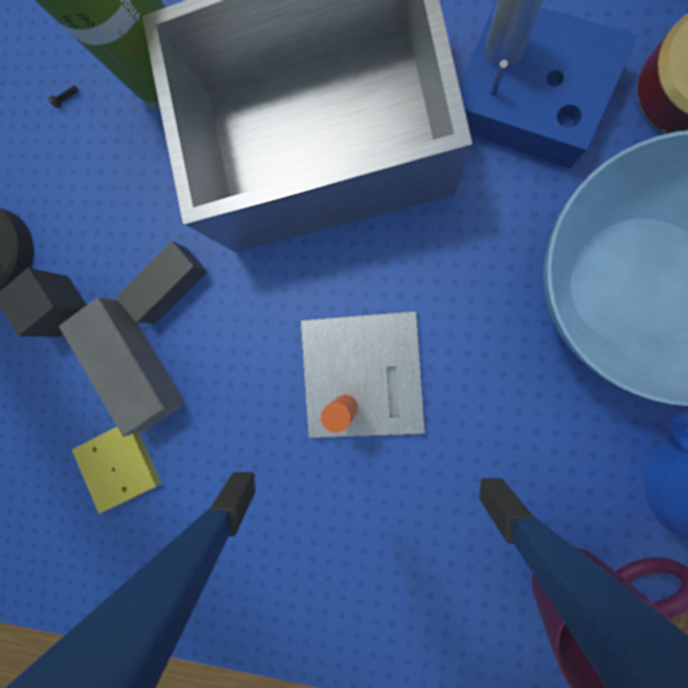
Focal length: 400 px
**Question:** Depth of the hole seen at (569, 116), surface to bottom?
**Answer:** 0.5 in

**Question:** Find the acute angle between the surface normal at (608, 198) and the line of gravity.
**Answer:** 52°

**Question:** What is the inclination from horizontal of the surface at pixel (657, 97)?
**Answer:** 90°

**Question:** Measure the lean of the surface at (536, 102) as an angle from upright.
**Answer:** 90°

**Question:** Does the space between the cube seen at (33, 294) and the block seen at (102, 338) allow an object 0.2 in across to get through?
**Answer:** yes

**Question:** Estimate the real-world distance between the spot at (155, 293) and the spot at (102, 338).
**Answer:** 2.3 in

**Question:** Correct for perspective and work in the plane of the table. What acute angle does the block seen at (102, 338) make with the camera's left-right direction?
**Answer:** 57°

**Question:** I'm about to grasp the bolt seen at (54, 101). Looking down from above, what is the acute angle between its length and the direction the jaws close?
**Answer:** 27°

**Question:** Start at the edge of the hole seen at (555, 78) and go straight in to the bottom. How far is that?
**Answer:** 0.3 in

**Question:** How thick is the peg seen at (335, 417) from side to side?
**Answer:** 0.9 in

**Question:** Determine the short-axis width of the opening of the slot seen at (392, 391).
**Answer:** 0.3 in

